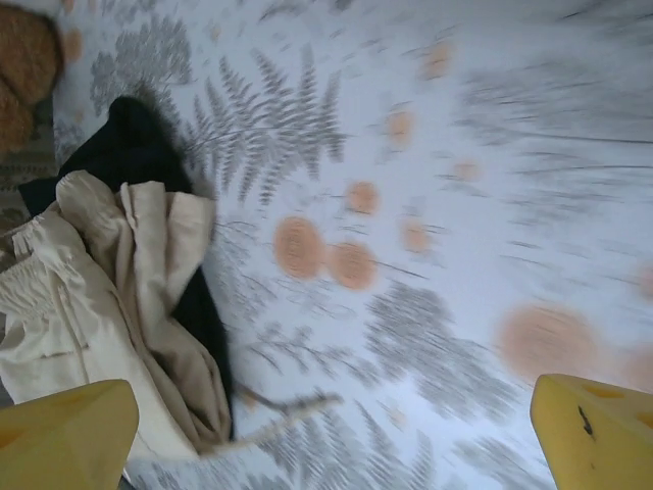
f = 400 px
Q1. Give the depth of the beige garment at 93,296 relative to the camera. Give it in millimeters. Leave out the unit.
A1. 251

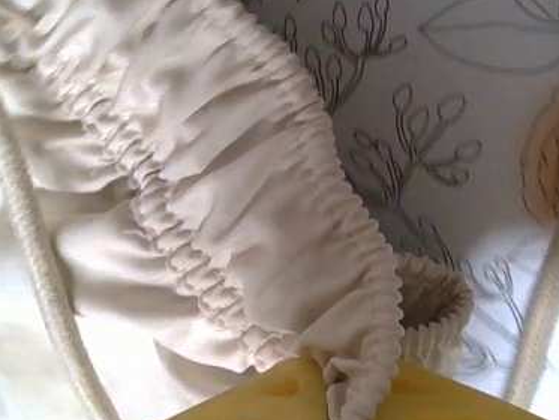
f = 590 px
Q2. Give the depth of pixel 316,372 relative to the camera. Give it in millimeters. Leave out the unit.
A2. 86

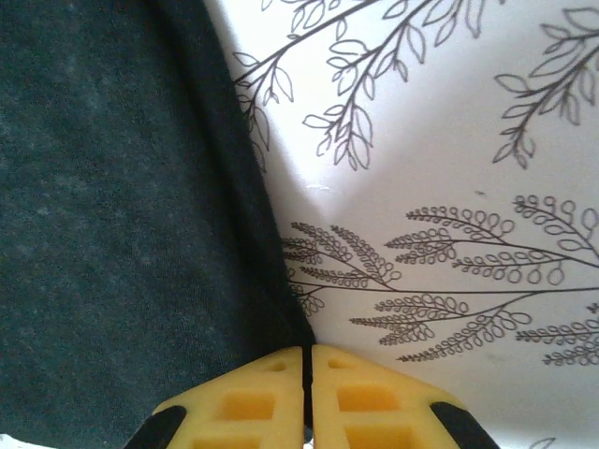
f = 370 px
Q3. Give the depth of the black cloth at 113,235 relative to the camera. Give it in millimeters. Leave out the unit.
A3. 97

